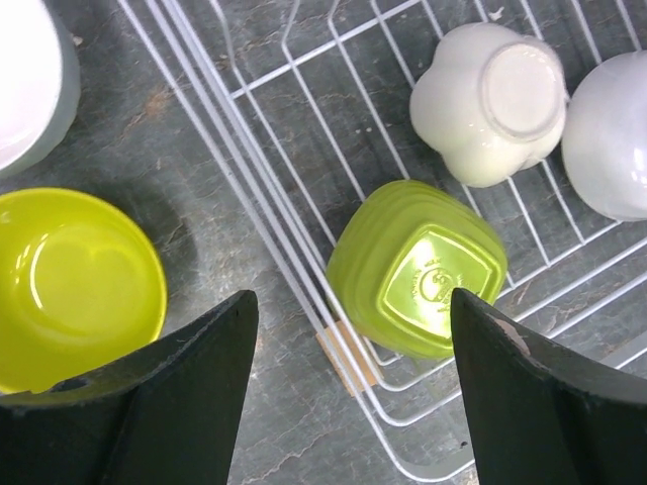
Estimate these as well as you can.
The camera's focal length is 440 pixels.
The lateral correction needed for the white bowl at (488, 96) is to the right.
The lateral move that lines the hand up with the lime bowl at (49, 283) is 7.2 inches to the left.
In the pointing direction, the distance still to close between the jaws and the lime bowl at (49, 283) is 2.7 inches.
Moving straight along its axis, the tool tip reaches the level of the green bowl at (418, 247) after 2.4 inches.
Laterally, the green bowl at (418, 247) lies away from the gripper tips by 1.3 inches to the right.
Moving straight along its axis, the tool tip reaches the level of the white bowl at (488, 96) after 5.0 inches.
